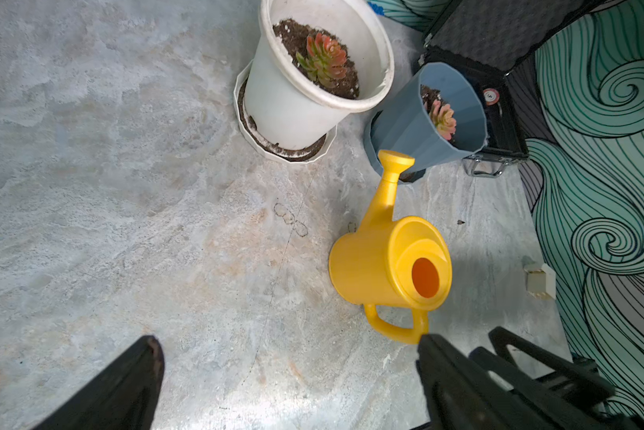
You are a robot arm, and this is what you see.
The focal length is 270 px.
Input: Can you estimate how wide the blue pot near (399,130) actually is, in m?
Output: 0.121 metres, roughly.
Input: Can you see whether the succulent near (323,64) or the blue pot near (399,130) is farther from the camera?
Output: The blue pot, it's more distant.
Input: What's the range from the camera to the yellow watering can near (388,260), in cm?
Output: The camera is 27.9 centimetres from the yellow watering can near (388,260).
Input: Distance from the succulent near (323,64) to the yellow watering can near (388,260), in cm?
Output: They're about 22.3 centimetres apart.
